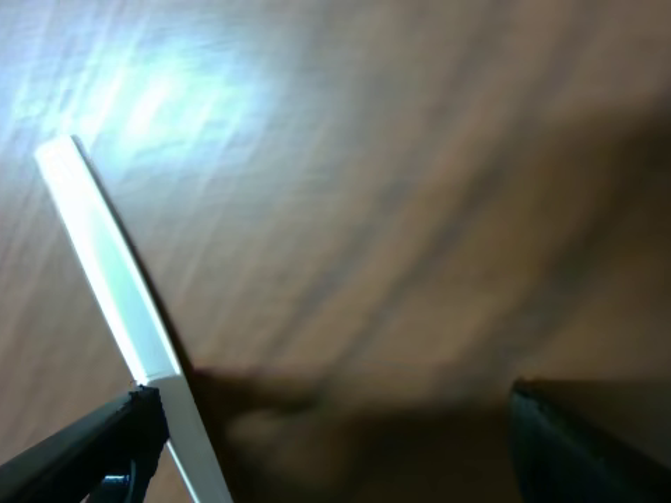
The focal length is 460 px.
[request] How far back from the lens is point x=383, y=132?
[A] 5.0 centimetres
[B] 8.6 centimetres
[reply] [B] 8.6 centimetres
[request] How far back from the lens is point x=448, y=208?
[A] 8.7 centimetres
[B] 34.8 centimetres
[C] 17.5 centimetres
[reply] [A] 8.7 centimetres
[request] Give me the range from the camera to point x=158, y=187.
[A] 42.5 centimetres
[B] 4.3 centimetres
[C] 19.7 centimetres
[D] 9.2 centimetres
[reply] [D] 9.2 centimetres
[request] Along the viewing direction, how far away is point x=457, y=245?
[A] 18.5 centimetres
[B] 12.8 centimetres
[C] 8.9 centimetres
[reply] [C] 8.9 centimetres
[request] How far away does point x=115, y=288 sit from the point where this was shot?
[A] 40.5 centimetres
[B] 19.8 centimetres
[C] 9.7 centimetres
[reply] [C] 9.7 centimetres
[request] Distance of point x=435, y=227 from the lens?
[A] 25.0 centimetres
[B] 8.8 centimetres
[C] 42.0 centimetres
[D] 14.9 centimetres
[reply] [B] 8.8 centimetres
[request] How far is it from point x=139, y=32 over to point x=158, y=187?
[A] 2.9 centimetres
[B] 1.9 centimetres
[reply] [A] 2.9 centimetres
